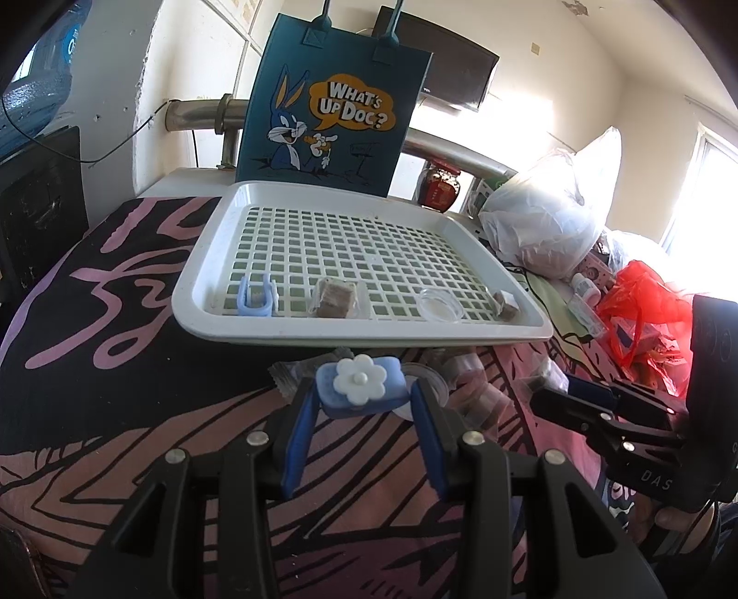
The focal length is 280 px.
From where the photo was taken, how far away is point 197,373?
14.4 centimetres

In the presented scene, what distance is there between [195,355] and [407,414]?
13.6 centimetres

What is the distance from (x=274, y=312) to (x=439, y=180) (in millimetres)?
459

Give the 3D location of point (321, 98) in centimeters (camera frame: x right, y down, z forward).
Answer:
(-6.7, -32.8, 34.2)

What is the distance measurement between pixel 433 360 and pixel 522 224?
1.126 feet

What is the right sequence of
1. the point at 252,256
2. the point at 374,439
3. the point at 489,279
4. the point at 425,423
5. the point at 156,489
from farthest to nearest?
the point at 489,279, the point at 252,256, the point at 374,439, the point at 425,423, the point at 156,489

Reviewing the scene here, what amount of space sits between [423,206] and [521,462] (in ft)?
1.793

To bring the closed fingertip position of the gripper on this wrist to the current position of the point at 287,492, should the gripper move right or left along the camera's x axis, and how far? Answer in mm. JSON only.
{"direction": "left", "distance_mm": 22}

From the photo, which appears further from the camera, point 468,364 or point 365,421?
point 468,364

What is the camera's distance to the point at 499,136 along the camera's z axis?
141.8 centimetres

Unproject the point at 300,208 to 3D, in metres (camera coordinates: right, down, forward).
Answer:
(-0.080, -0.127, 0.328)

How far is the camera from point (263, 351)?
6.76 inches

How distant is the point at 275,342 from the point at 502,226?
0.424 meters

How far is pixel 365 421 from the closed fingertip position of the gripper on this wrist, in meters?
0.038

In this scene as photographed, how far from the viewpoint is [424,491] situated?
0.128 meters

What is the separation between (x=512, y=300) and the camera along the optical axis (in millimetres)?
263

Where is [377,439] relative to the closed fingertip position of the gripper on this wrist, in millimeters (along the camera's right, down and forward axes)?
(7, 38, 18)

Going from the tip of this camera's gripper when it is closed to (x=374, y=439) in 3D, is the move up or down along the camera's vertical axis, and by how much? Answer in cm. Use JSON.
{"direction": "down", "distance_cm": 3.7}

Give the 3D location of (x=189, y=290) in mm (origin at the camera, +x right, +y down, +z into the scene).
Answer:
(-104, -12, 145)

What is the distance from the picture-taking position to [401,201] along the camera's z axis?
541mm

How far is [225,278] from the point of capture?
19.7 cm

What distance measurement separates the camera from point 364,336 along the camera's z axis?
0.514 ft

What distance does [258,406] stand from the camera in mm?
143

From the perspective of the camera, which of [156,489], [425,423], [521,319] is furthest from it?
[521,319]

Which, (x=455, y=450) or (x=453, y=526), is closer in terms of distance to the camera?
(x=455, y=450)

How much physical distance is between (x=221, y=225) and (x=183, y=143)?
45.9 centimetres

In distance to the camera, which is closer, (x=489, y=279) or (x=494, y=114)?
(x=489, y=279)
